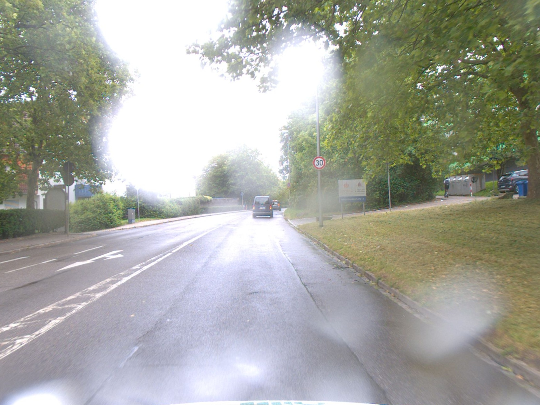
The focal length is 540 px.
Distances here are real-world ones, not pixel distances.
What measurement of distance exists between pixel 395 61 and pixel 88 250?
44.8 ft

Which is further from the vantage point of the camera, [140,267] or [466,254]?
[140,267]

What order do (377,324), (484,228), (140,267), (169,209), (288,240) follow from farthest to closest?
(169,209), (288,240), (484,228), (140,267), (377,324)

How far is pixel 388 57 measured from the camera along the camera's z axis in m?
8.66

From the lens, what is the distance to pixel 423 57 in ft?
25.6

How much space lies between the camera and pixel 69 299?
8669 mm

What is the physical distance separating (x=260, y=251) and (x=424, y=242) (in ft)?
16.1

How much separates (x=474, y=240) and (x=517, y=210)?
21.6 ft

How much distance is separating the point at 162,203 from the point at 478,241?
42.5 meters

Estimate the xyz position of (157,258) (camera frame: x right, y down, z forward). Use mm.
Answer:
(-3062, 1440, 14772)

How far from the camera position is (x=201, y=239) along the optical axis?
2157 cm

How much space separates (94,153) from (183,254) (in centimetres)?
1357

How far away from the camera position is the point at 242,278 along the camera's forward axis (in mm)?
11122

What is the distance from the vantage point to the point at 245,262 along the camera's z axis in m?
13.7

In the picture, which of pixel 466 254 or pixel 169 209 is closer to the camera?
pixel 466 254

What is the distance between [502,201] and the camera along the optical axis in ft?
82.1

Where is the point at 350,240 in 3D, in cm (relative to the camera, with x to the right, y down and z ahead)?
(248, 111, 1690)

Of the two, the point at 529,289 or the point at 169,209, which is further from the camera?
the point at 169,209

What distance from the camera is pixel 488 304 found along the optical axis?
6.82 m

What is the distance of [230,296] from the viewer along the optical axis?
8.80m

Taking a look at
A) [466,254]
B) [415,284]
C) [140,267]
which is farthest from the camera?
[140,267]

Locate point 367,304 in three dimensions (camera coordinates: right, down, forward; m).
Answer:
(1.45, 1.44, 8.18)

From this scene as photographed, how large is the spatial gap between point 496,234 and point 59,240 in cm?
1839
